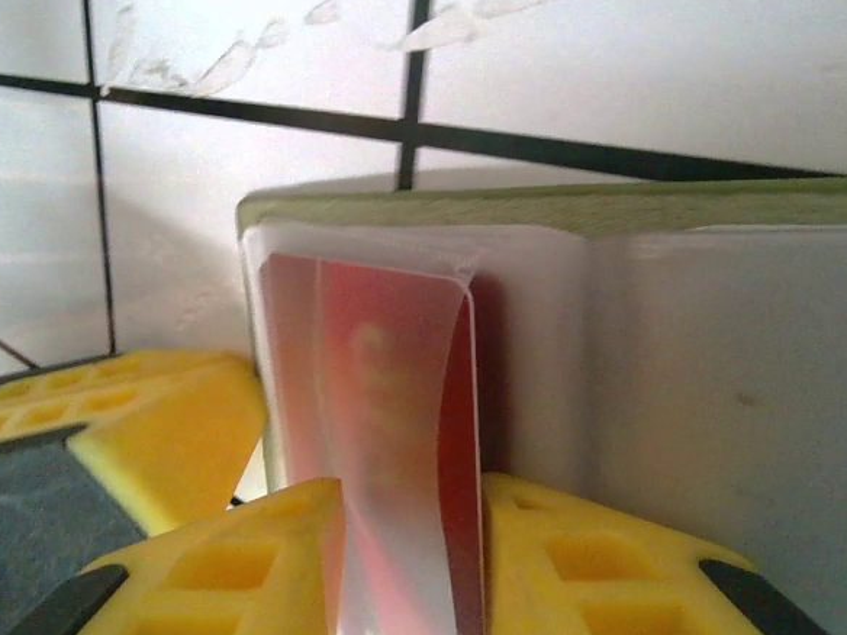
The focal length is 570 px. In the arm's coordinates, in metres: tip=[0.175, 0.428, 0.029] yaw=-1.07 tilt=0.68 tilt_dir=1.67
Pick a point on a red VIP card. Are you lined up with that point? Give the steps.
Red VIP card: at (370, 344)
Spot straight below the gripper: (425, 492)
Error right in the image ≈ -0.012 m
Error up in the image ≈ 0.024 m
Image right, in the arm's axes = (cos(yaw), sin(yaw)) = (cos(-1.07), sin(-1.07)) = (0.480, -0.877)
Image up, in the arm's axes = (-sin(yaw), cos(yaw)) = (0.877, 0.480)
Move = error right · image right + error up · image up = -0.012 · (0.480, -0.877) + 0.024 · (0.877, 0.480) = (0.015, 0.022) m
Target = tip + move = (0.175, 0.428) + (0.015, 0.022) = (0.190, 0.450) m
Distance to move = √(0.015² + 0.022²) = 0.027 m
Lined up (within 0.02 m)? 0.027 ≥ 0.02, so no
